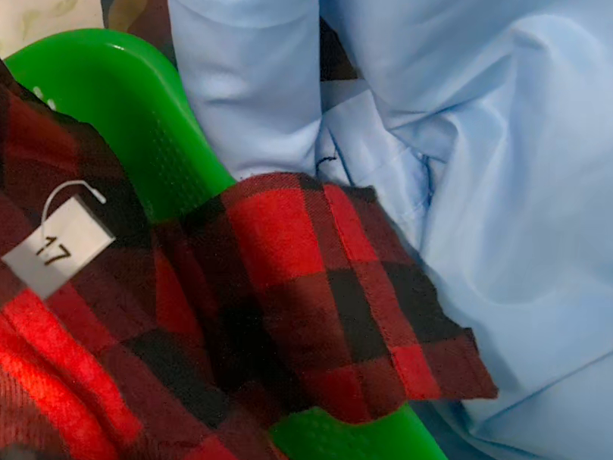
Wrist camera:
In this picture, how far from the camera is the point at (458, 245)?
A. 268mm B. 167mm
A.
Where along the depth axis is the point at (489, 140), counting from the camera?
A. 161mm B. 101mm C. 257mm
C.
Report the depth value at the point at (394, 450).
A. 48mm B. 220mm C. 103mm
B.
